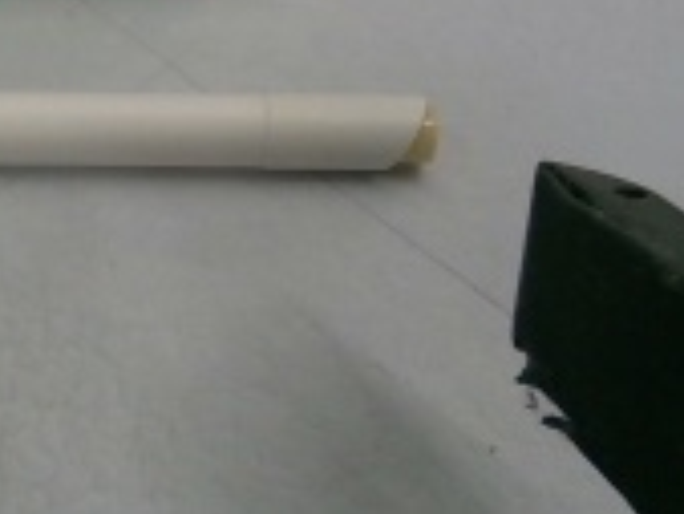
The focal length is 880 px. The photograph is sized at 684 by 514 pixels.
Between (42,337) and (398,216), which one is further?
(398,216)

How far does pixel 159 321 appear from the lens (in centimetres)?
13.9

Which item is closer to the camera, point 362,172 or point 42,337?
point 42,337

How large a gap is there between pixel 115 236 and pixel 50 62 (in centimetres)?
4.2

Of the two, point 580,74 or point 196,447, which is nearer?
point 196,447

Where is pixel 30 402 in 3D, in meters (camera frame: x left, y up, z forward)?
(0.047, -0.022, 0.129)

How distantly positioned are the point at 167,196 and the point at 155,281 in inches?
0.66

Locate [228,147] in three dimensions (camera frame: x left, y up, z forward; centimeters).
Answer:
(1.9, 1.9, 14.8)

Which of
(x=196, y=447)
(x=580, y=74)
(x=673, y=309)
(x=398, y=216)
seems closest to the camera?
(x=673, y=309)

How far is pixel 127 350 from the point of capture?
0.135 meters

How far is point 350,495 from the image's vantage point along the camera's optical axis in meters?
0.130

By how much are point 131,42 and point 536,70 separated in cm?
7.8

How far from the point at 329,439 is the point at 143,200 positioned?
1.99 inches

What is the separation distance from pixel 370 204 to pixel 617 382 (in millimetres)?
70

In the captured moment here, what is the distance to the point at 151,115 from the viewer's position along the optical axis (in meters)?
0.145

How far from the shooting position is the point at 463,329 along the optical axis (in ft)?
0.478

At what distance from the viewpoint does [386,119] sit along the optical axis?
15.1cm

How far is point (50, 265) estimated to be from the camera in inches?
5.53

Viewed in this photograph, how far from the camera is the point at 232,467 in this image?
5.08 inches

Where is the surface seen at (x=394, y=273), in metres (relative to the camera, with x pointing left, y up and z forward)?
(-0.008, -0.002, 0.149)

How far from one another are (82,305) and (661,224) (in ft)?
0.283

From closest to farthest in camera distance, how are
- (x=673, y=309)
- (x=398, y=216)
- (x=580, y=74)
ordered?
(x=673, y=309)
(x=398, y=216)
(x=580, y=74)

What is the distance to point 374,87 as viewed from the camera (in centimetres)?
16.8
